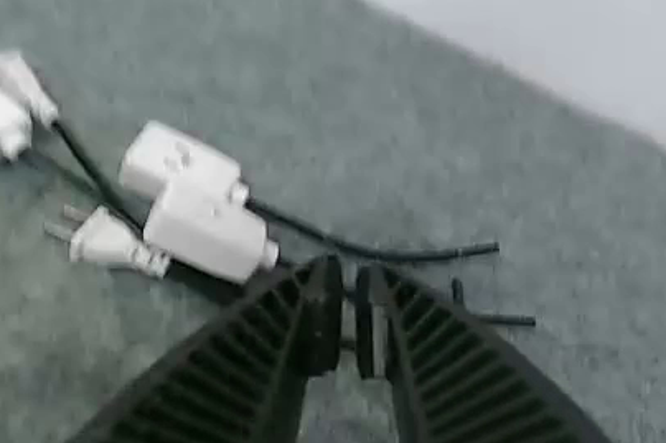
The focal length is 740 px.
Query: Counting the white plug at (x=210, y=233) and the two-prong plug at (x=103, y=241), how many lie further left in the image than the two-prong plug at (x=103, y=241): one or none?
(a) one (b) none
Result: (b) none
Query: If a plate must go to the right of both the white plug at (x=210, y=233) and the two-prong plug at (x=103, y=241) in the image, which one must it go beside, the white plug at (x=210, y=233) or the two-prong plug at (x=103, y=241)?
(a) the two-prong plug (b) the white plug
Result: (b) the white plug
